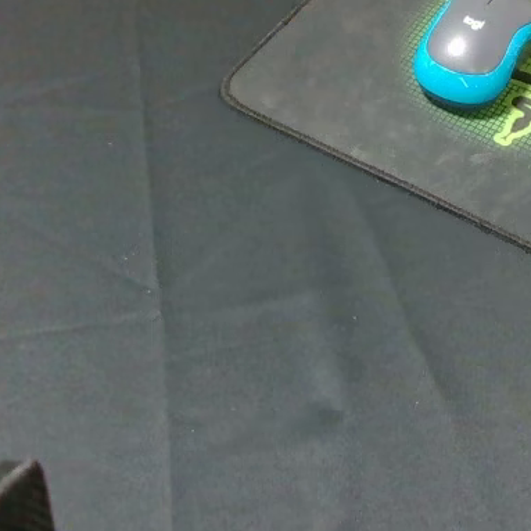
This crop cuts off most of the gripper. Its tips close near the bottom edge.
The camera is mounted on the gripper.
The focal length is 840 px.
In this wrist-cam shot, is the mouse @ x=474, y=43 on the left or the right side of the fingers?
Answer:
right
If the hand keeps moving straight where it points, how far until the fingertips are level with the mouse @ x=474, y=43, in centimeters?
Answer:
36
